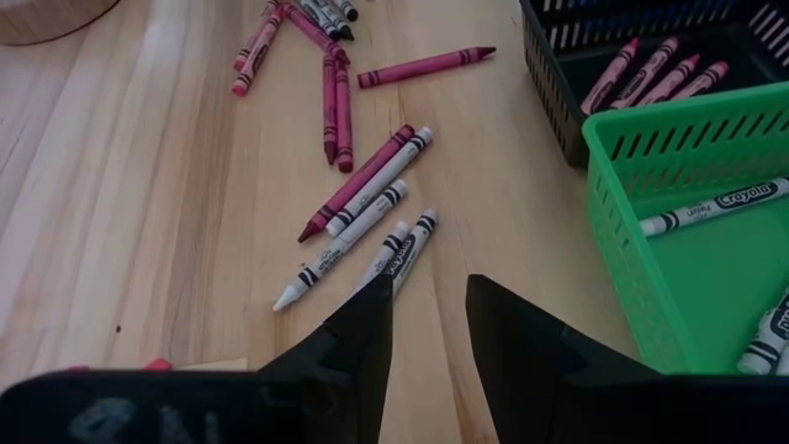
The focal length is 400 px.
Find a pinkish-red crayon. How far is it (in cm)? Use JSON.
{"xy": [466, 56], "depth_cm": 25.7}
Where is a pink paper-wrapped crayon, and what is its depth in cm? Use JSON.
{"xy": [681, 73], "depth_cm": 22.2}
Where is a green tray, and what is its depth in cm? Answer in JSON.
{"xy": [699, 276], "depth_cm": 17.7}
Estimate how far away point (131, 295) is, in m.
0.211
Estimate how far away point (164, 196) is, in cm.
24.1
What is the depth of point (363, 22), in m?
0.298
